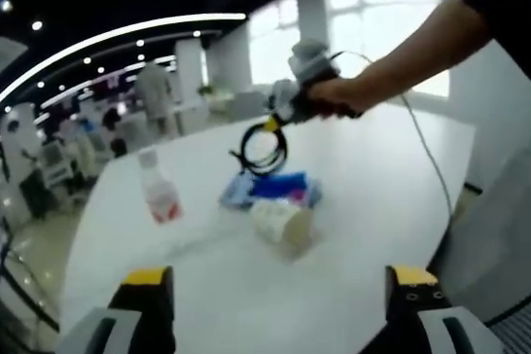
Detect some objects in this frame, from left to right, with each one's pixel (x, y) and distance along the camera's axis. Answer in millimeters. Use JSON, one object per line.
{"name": "white chair", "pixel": [133, 128], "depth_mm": 1683}
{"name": "clear plastic bottle", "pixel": [162, 200], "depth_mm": 276}
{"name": "white chair", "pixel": [194, 118], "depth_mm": 3030}
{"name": "blue plastic package", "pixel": [244, 189], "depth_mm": 438}
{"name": "white chair", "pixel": [249, 105], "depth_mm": 1642}
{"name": "white paper cup", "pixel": [286, 225], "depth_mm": 285}

